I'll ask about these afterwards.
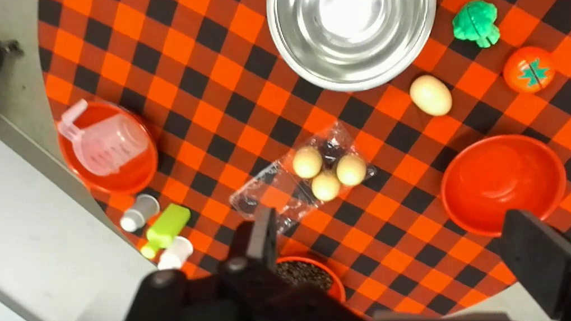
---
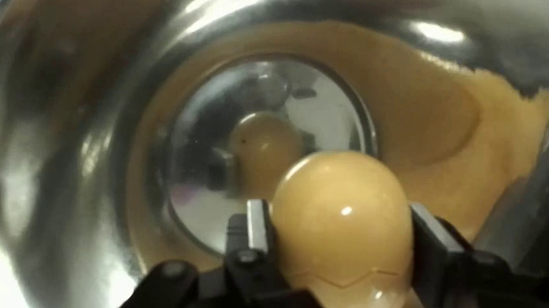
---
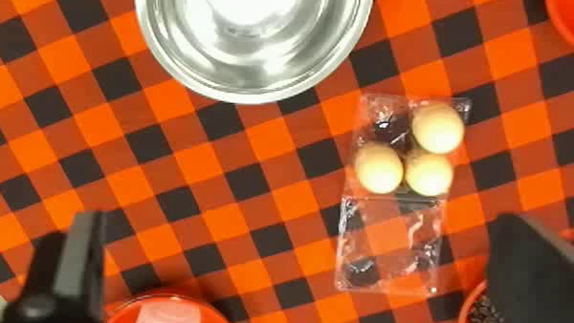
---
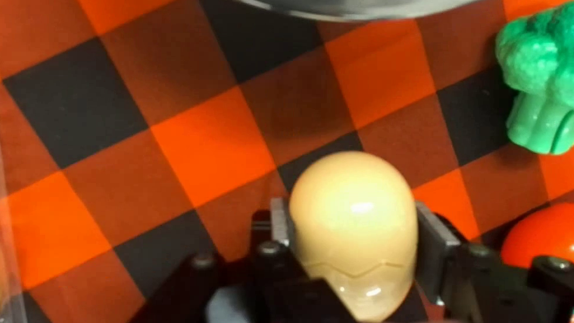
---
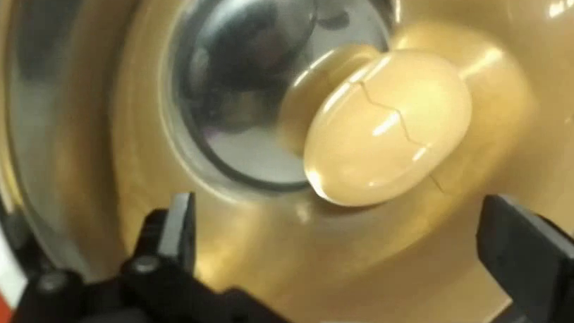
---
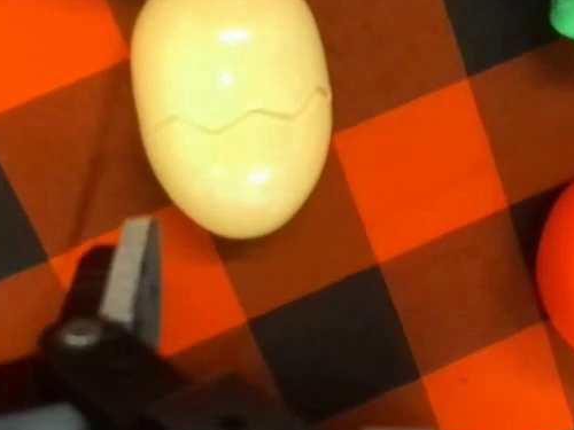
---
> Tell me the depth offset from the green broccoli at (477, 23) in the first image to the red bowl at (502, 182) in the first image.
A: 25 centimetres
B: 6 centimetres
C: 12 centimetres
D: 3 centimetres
C
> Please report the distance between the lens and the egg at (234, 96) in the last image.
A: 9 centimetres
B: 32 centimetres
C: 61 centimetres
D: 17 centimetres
D
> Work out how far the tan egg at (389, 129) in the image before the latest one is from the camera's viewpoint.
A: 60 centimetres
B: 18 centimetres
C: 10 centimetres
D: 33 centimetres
B
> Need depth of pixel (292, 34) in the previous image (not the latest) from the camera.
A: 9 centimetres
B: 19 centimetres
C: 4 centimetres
B
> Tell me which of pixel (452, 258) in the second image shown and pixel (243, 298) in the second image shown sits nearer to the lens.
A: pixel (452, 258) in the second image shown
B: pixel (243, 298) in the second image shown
B
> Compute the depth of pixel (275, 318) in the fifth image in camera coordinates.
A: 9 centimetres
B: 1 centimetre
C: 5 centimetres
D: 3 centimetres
A
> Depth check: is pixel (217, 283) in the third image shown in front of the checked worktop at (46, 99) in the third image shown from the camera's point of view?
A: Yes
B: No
B
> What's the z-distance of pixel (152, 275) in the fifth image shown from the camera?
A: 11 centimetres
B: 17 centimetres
A
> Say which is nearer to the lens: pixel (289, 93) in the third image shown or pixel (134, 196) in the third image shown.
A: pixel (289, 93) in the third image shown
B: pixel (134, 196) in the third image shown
A
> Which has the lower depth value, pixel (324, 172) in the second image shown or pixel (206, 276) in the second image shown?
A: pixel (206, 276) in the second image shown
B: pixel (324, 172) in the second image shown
A
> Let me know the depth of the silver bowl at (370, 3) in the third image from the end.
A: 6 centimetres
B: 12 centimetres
B
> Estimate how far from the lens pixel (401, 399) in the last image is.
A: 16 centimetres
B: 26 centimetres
B
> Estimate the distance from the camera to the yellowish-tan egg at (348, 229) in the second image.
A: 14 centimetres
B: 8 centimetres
A
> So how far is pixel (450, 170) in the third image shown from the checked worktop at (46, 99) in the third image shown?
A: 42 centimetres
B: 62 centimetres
A
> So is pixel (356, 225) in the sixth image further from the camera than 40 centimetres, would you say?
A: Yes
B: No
B
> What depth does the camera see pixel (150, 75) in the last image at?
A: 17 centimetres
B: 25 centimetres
A
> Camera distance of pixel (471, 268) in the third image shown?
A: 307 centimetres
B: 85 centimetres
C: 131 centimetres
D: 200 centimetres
B
